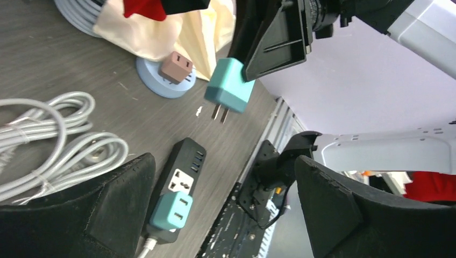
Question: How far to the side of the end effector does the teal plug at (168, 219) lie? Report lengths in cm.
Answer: 6.5 cm left

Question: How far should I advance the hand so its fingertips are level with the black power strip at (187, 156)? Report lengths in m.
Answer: 0.123 m

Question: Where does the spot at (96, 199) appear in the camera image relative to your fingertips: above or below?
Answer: Below

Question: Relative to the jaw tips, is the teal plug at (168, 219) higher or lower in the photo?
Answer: Lower

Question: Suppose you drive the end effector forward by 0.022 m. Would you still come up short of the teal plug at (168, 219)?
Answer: No

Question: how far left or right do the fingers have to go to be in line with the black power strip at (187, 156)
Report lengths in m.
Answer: 0.061 m left

